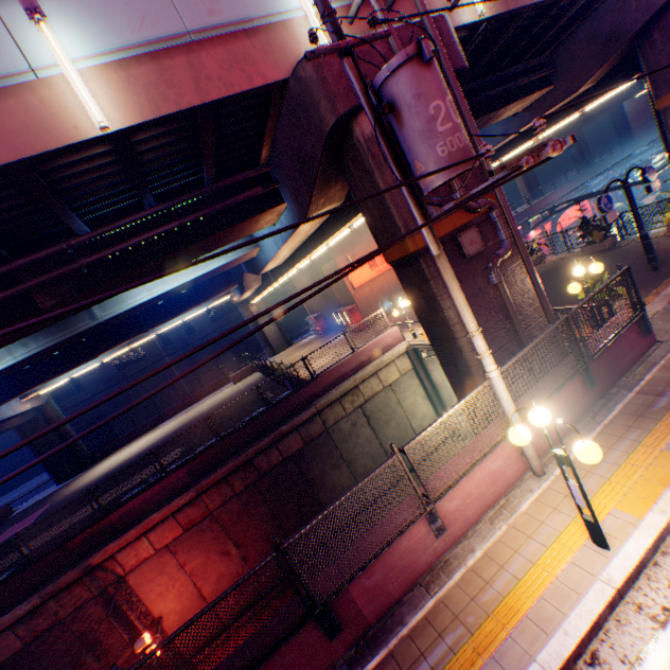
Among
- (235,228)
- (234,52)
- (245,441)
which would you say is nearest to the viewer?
(234,52)

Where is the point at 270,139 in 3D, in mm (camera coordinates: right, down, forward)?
(-1748, -5345, 9281)

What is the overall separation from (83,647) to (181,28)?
783 inches

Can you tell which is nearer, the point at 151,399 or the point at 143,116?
the point at 143,116

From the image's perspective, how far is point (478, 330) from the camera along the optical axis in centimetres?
594

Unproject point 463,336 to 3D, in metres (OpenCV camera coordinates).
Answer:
(3.10, 0.04, 8.15)

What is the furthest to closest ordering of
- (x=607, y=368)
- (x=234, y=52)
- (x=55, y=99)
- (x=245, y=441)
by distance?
1. (x=245, y=441)
2. (x=607, y=368)
3. (x=234, y=52)
4. (x=55, y=99)

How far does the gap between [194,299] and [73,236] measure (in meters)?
16.8

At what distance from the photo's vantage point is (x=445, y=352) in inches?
348

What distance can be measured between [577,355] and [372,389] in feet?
35.4

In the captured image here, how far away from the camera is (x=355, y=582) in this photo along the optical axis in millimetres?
5348

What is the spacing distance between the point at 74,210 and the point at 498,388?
10.2 metres

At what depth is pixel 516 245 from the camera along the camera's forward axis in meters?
8.39

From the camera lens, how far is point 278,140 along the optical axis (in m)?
9.09

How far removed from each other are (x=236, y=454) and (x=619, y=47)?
22284 mm

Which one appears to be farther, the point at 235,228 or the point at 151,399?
the point at 151,399

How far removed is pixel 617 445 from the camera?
626cm

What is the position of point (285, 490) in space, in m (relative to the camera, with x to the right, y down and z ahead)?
(-2.27, 7.16, 15.64)

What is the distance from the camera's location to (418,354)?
17745 mm

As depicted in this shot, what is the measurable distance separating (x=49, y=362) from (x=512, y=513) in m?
26.9

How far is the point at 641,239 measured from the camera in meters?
11.2

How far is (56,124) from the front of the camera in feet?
19.2

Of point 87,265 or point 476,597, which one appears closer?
point 476,597
